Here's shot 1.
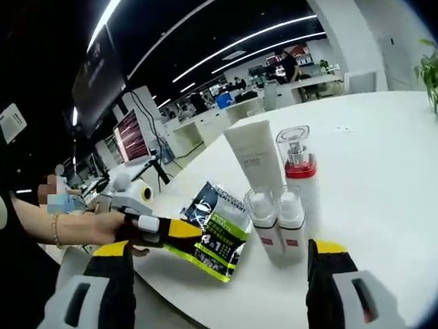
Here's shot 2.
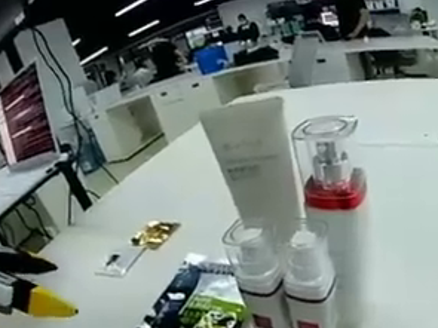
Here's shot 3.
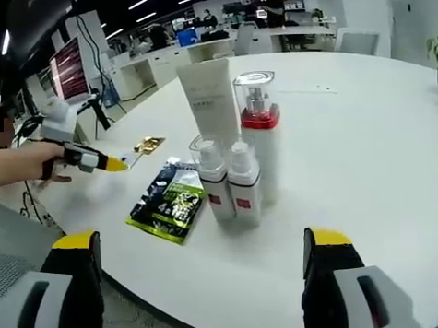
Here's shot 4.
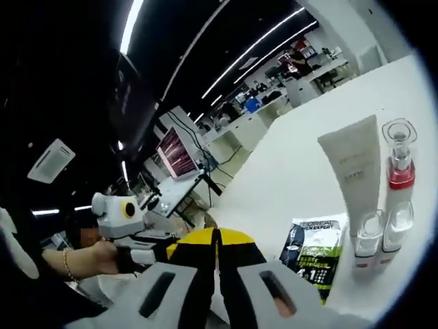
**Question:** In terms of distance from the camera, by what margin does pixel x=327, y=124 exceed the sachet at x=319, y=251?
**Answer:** Pixel x=327, y=124 is farther by 0.9 feet.

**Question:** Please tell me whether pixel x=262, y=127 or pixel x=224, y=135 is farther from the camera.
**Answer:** pixel x=224, y=135

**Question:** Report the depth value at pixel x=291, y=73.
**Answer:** I'd say 10.7 feet.

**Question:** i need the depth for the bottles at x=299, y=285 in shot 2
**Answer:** The bottles at x=299, y=285 in shot 2 sits about 0.6 feet away.

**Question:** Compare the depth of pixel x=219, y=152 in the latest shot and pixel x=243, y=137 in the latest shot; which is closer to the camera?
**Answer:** Pretty sure it's pixel x=243, y=137 in the latest shot.

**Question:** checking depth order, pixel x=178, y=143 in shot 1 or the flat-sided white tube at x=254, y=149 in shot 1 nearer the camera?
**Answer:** The flat-sided white tube at x=254, y=149 in shot 1, it seems.

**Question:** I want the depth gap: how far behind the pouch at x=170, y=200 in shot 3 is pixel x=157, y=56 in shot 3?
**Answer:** Approximately 7.4 feet.

